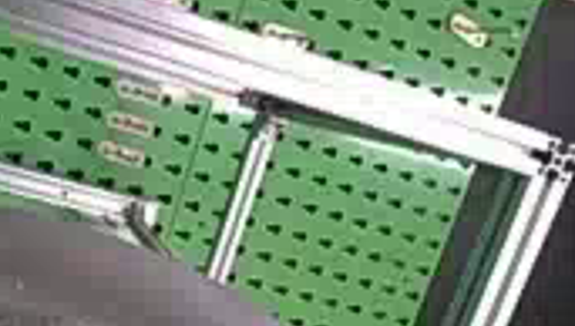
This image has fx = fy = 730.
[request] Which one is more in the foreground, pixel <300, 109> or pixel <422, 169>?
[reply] Pixel <300, 109> sits closer.
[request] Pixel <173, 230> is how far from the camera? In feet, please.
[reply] 3.9 ft or so.
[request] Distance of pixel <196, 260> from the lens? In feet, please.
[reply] Roughly 4.0 ft from the viewpoint.
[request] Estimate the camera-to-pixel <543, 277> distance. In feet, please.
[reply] 5.1 ft from the camera.
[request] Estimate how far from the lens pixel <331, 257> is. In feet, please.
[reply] It's about 4.2 ft away.
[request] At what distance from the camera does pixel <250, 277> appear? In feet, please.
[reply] 4.1 ft or so.
